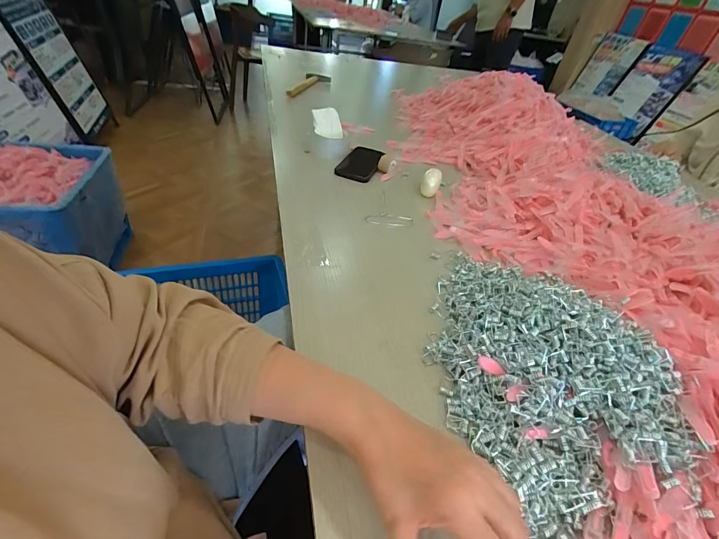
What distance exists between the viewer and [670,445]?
12.58 inches

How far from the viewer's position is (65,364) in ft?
0.702

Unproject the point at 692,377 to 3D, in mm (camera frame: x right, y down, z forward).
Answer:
(341, 110, 368)

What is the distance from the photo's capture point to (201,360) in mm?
294

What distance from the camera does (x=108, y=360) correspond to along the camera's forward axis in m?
0.247

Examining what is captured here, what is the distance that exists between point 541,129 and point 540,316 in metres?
0.713

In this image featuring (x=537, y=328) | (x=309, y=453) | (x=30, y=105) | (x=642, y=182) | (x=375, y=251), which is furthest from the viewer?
(x=30, y=105)

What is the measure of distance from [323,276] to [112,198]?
1117 mm

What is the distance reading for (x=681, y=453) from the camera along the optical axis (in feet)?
1.033

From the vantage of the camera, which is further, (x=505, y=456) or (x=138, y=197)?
(x=138, y=197)

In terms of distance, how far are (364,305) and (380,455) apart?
23.1 cm

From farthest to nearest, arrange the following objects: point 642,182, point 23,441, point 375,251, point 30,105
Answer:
1. point 30,105
2. point 642,182
3. point 375,251
4. point 23,441

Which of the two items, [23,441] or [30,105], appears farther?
[30,105]

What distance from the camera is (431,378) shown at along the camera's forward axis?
38.9 centimetres

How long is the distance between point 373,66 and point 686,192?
1189 mm

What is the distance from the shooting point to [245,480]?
0.419 metres

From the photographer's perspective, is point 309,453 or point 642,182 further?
point 642,182

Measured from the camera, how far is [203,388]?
0.943 ft

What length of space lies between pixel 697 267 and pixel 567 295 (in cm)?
22.0

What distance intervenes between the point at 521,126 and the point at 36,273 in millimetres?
1020

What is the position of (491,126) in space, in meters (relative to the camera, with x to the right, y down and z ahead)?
(0.336, -0.364, 0.918)

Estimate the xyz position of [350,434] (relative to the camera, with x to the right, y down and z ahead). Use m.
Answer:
(-0.006, 0.121, 0.263)

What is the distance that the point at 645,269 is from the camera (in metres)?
0.532
